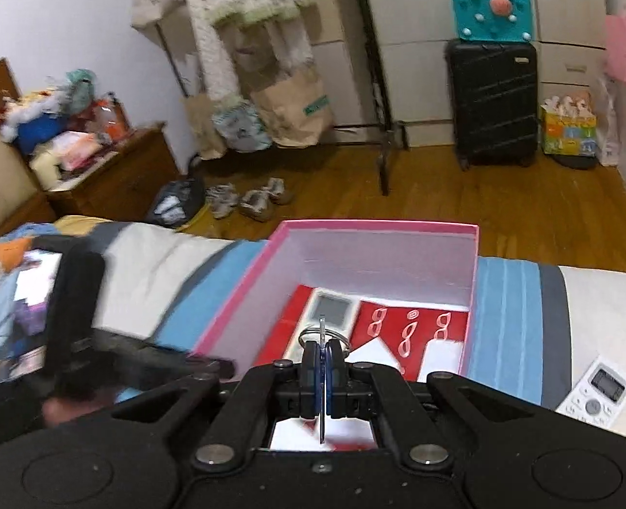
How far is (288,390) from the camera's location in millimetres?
94

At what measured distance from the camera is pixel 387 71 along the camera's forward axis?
144.7cm

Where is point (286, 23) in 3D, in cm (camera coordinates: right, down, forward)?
(-12.4, -103.7, 137.7)

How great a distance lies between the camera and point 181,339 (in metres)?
0.46

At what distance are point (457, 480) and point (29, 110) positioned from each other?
1332 mm

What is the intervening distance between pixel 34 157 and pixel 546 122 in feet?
6.65

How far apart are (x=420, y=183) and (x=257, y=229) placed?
694 mm

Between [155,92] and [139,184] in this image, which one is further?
[155,92]

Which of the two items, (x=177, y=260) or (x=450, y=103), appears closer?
(x=177, y=260)

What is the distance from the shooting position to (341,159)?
5.761 ft

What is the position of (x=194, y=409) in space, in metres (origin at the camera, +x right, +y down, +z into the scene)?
(-0.027, 0.035, 0.074)

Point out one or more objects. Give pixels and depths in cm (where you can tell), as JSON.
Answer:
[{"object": "ring", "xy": [322, 337]}, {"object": "box", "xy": [375, 228], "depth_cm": 36.8}, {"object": "suitcase", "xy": [494, 102], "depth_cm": 121.7}]

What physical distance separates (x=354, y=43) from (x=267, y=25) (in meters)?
0.43

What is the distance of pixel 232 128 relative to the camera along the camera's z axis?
1.58 meters

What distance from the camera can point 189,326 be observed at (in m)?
0.48

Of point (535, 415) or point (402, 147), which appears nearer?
point (535, 415)

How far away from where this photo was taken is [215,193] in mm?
1597

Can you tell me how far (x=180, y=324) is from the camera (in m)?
0.48
